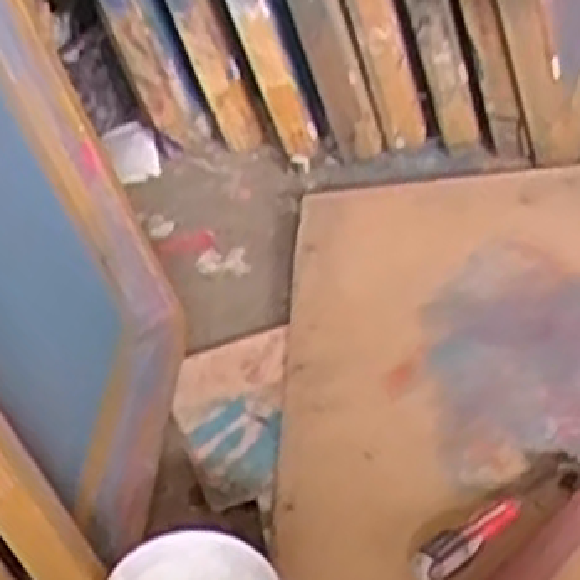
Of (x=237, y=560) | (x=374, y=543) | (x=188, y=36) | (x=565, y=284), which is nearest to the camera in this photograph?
(x=237, y=560)

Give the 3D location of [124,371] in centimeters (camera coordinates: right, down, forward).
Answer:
(-14.2, 7.0, 102.0)

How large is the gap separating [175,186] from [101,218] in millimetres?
275

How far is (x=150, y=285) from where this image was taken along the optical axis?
1.039 metres

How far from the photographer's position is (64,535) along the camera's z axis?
2.610 ft

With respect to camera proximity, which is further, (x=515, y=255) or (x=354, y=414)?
(x=515, y=255)

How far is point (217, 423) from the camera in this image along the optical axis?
1006 mm

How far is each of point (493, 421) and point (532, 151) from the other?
0.362m

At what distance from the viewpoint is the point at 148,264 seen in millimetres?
1019

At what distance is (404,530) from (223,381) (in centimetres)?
21.9

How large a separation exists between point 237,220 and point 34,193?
12.52 inches

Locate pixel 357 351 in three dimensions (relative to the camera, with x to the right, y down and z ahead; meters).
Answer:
(0.059, 0.054, 1.056)

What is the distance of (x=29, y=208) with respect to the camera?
932mm

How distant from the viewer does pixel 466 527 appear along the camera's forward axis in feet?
2.968

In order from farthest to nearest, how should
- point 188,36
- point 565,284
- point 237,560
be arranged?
point 188,36 → point 565,284 → point 237,560

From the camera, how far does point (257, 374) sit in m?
1.050

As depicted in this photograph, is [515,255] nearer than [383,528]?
No

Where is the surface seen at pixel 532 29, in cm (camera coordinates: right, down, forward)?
(22.6, -24.3, 115.1)

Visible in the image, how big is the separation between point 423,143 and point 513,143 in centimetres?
9.1

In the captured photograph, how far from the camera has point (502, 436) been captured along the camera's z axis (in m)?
0.975

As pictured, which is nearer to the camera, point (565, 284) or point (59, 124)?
point (59, 124)

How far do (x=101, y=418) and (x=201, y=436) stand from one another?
8.8 centimetres

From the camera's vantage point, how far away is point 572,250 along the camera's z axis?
1117mm
